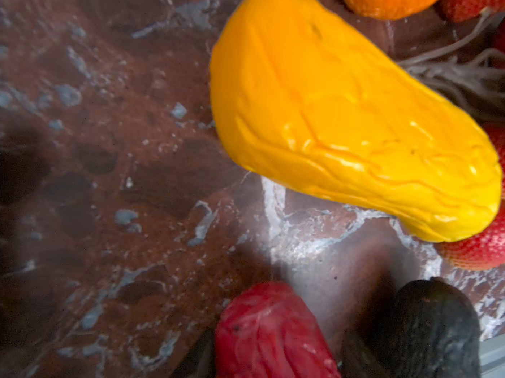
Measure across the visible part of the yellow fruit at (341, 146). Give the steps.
Real span ≈ 4.4 cm
Endpoints: (307, 194), (399, 66)
Span in pixels = √((399 - 307)² + (194 - 66)²) = 158 px
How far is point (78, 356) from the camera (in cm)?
8.4
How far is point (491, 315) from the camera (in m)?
0.189
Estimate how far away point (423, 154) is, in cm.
6.8
